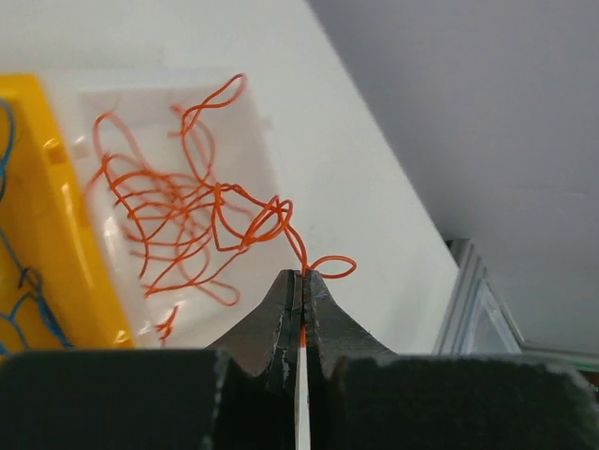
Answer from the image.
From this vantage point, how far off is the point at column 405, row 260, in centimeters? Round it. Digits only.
49

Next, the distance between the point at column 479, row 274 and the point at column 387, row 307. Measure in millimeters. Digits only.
268

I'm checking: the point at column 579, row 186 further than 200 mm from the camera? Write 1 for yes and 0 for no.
1

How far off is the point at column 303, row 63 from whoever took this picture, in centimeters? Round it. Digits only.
40

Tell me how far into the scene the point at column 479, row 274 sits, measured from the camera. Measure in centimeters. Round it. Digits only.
64

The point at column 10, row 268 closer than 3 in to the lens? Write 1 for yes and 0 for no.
0

